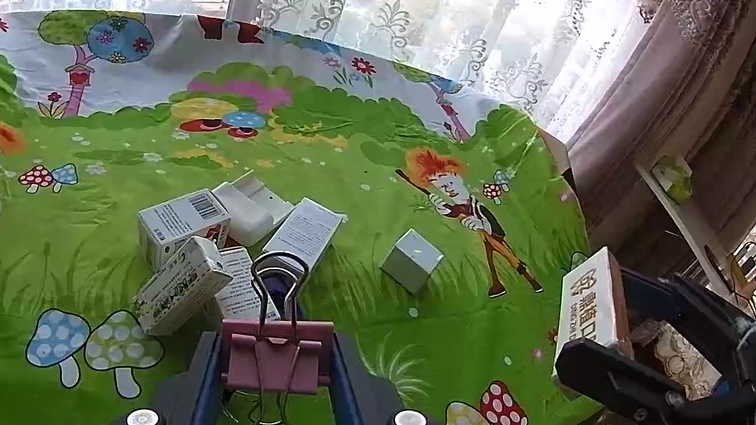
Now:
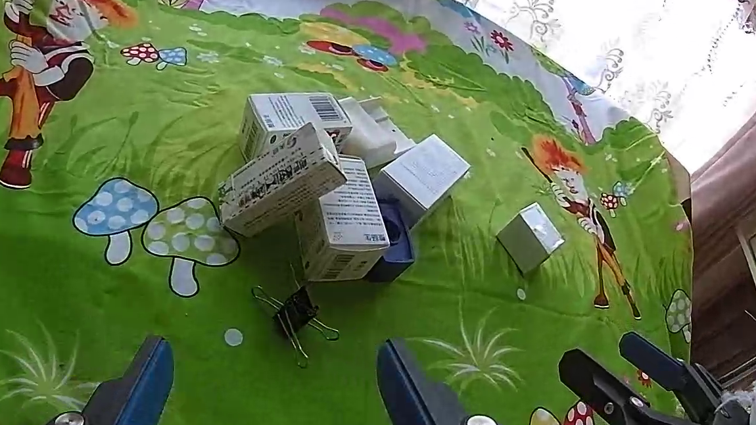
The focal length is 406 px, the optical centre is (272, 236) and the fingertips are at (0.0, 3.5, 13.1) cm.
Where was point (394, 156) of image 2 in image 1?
[274, 228]
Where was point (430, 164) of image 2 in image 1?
[306, 230]
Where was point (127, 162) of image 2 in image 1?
[53, 293]
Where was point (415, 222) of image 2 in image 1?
[300, 286]
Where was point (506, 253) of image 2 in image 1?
[393, 281]
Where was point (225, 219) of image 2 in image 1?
[145, 328]
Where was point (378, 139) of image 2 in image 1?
[256, 218]
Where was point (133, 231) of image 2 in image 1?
[76, 355]
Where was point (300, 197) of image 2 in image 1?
[199, 299]
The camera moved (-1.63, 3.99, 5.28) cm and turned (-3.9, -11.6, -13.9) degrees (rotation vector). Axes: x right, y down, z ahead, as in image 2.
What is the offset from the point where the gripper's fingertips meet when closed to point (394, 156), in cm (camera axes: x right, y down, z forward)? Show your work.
In image 1: (274, 228)
Lens distortion: small
With the camera's turn undone = (274, 228) rotated by (3.9, 11.6, 13.9) degrees = (362, 211)
Disparity in y = 211 - 156 = 55 px
Pixels from centre = 211 - 236 = -25 px
Depth = (focal length · move down - pixels from centre · move ahead) / disparity = (406 · 3.99 - (-25) · 5.28) / 55 = (1619.94 - (-132)) / 55 = 1751.94 / 55 = 31.9 cm
Right of the camera ≈ 10.0 cm
Down from the camera ≈ -6.5 cm
From the fingertips = (right, down, depth) - fingertips = (10.0, -6.5, 31.9) - (0.0, 3.5, 13.1) = (10.0, -10.0, 18.8) cm
Is that point where the fingertips would close? no
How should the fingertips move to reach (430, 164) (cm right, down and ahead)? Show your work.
In image 1: (306, 230)
Lens distortion: too large to triangulate
Estimated depth ≈ 27.9 cm
Right of the camera ≈ 11.6 cm
Down from the camera ≈ -5.3 cm
From the fingertips = (right, down, depth) - fingertips = (11.6, -5.3, 27.9) - (0.0, 3.5, 13.1) = (11.6, -8.8, 14.8) cm
Is that point where the fingertips would close? no
